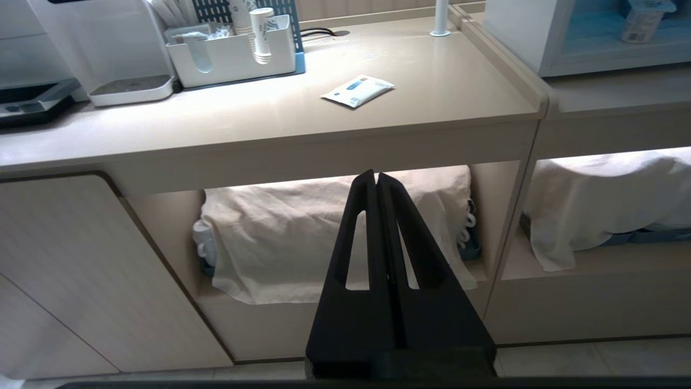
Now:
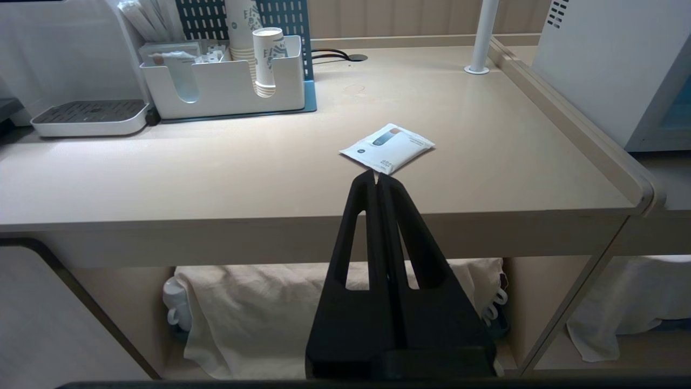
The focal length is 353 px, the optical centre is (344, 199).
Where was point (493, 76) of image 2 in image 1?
[453, 37]
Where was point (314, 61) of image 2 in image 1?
[304, 37]
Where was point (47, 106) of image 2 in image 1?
[97, 85]
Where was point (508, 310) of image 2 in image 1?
[478, 231]
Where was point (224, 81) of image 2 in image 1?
[231, 52]
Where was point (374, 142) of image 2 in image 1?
[348, 88]
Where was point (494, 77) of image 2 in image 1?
[454, 37]
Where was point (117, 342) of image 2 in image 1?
[161, 264]
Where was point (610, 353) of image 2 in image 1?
[567, 263]
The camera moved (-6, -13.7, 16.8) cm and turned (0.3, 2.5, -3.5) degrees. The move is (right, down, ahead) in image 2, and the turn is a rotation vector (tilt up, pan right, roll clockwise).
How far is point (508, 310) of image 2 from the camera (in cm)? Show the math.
Match in image 1: (478, 231)
Lens distortion: small
With the camera's turn undone = (478, 231) rotated by (-0.3, -2.5, 3.5) degrees = (459, 240)
Parallax in y = 240 - 310 = -70 px
Pixels from centre = 240 - 199 = 41 px
Depth = (focal length * move down - pixels from centre * move ahead) / parallax = (353 * (-13.7) - 41 * 16.8) / (-70) = (-4836.1 - 688.8) / (-70) = -5524.9 / (-70) = 78.9 cm
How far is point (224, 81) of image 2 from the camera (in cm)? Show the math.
Match in image 1: (231, 52)
Lens distortion: small
With the camera's turn undone = (231, 52) rotated by (-0.3, -2.5, 3.5) degrees = (223, 45)
Parallax in y = 45 - 81 = -36 px
Pixels from centre = 45 - 199 = -154 px
Depth = (focal length * move down - pixels from centre * move ahead) / parallax = (353 * (-13.7) - (-154) * 16.8) / (-36) = (-4836.1 - (-2587.2)) / (-36) = -2248.9 / (-36) = 62.5 cm
